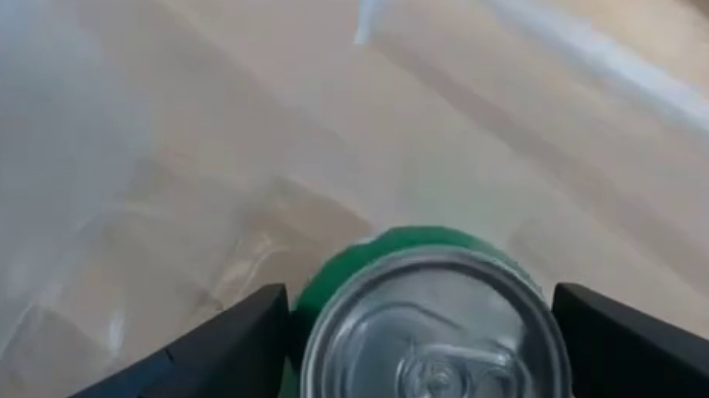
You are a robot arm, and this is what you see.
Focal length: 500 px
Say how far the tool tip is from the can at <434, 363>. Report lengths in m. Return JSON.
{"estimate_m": 0.019}
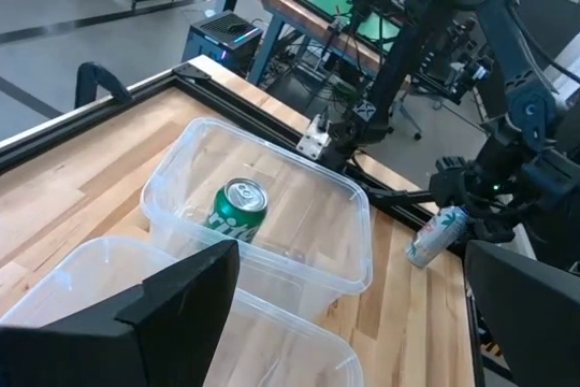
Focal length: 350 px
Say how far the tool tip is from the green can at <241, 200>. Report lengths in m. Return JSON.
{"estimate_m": 0.325}
